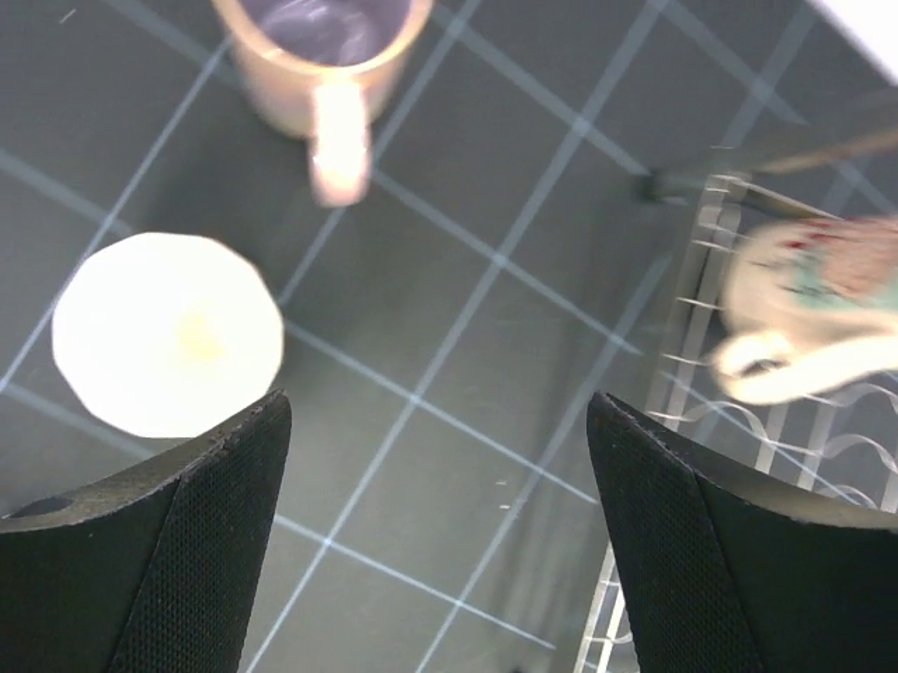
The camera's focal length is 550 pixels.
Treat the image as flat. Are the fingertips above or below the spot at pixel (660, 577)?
Above
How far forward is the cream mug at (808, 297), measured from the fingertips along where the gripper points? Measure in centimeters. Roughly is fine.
12 cm
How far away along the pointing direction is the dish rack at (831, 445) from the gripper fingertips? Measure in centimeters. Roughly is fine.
14 cm
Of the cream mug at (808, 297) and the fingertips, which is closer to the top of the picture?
The cream mug at (808, 297)
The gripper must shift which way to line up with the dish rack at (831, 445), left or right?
Right
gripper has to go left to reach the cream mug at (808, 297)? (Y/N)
N
